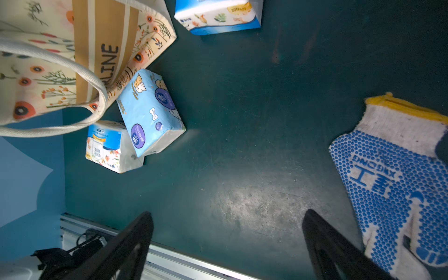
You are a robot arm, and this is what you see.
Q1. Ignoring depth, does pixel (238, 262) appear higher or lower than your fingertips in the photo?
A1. lower

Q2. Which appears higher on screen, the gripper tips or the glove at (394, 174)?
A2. the glove at (394, 174)

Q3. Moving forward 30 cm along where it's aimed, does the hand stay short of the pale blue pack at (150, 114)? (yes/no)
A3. no

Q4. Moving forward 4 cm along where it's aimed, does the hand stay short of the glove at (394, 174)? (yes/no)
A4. yes

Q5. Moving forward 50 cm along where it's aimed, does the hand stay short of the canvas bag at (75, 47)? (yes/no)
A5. no

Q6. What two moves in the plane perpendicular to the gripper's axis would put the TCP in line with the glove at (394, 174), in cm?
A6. 19.5 cm to the right, then 3.2 cm down

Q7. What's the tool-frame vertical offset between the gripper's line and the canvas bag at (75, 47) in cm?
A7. 9.1 cm up

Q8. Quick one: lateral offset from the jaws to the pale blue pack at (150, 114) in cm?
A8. 14.2 cm to the left

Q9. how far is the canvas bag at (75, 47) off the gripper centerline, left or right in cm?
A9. 24.4 cm to the left

